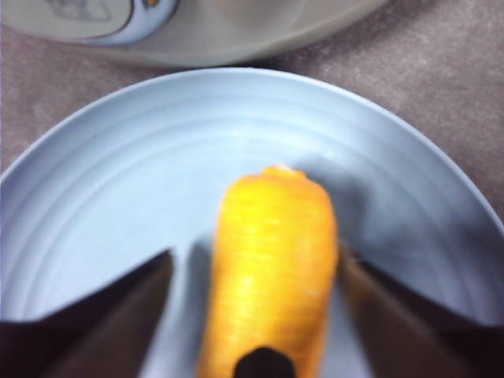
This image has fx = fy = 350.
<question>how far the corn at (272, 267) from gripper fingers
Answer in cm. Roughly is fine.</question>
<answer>4 cm.</answer>
